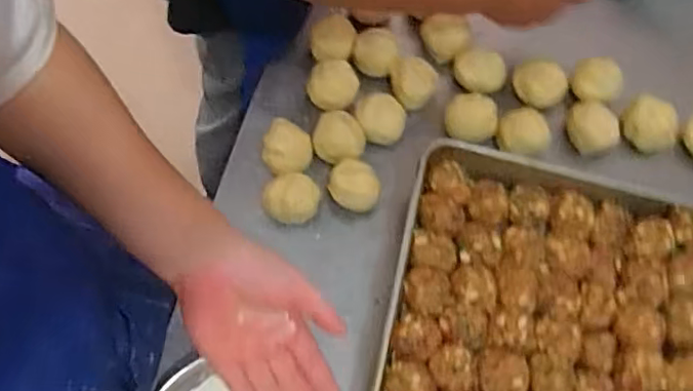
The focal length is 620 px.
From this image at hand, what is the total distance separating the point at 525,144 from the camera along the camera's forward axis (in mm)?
687

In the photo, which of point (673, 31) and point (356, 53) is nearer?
point (356, 53)

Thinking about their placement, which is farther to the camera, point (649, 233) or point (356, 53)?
point (356, 53)

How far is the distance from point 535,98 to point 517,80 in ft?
0.107

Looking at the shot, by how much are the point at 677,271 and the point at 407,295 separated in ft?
0.843

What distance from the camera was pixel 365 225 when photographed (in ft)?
2.174

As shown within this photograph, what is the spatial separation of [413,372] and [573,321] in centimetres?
16.7

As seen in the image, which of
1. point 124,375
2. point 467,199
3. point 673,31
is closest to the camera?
point 124,375

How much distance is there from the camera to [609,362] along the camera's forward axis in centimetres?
57.8

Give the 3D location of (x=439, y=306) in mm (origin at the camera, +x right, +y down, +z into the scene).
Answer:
(87, 103, 584)

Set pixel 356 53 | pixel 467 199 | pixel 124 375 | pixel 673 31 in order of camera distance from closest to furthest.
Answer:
pixel 124 375 → pixel 467 199 → pixel 356 53 → pixel 673 31

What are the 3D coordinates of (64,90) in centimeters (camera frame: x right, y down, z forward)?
(-18.7, -6.9, 41.1)

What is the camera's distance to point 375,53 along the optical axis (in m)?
0.709

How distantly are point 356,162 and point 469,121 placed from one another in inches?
5.47

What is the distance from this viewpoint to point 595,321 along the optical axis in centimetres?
59.5

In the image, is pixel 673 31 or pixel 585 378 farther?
pixel 673 31

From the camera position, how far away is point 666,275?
0.601m

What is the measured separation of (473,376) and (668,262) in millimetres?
221

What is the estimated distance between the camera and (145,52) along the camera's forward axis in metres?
1.833

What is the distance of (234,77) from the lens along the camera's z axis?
82.9 cm

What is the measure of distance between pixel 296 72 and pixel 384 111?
0.138m

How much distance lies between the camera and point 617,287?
60.2 centimetres

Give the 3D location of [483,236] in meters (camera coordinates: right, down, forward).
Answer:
(0.134, 0.040, 0.612)
